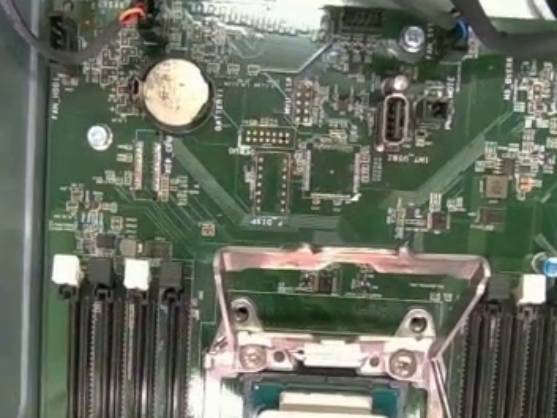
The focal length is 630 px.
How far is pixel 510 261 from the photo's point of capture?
19.5cm

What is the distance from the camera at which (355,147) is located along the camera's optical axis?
0.646 ft

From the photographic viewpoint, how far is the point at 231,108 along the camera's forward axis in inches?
7.79

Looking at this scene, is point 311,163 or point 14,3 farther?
point 311,163

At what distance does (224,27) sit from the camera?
0.198 meters

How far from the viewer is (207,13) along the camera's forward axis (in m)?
0.198

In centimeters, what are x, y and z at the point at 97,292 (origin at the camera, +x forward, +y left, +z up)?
(18.4, 5.3, -2.5)

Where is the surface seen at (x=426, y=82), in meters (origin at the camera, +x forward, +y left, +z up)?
(0.197, -0.046, 0.039)

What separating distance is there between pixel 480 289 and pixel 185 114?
10.6 cm

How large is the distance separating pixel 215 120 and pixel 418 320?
0.090 metres

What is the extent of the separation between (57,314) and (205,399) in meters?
0.054

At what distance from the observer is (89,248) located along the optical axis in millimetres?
198

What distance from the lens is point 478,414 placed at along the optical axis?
19.3 centimetres

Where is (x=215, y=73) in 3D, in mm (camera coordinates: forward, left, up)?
(198, 19, 42)

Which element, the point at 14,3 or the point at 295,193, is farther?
the point at 295,193

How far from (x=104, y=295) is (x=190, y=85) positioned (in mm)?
68

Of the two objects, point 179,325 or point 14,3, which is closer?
point 14,3

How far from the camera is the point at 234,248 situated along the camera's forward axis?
0.196m

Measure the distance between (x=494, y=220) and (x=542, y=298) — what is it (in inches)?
1.15

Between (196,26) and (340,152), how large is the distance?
5.9cm

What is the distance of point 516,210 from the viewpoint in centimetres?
19.6
